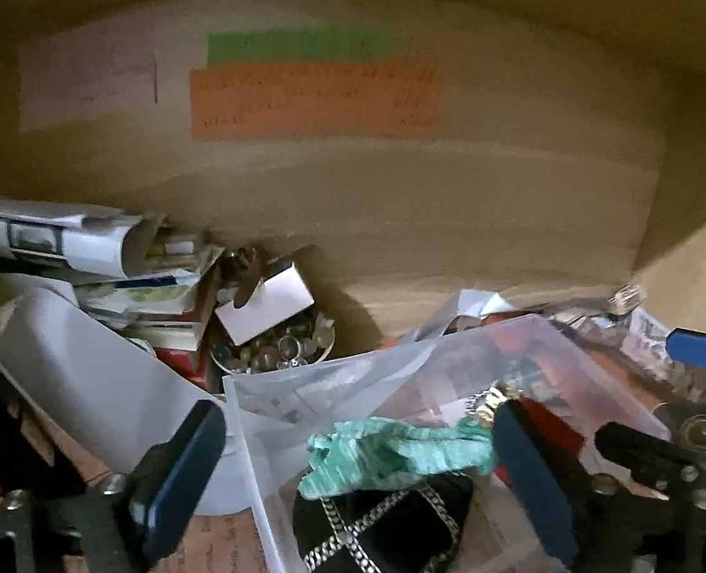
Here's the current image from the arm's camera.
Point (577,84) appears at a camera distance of 30.0 cm.
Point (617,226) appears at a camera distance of 39.1 cm.
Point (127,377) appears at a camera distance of 21.9 cm.
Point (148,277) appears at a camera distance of 23.4 cm.
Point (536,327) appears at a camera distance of 30.4 cm.
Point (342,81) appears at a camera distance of 28.2 cm.
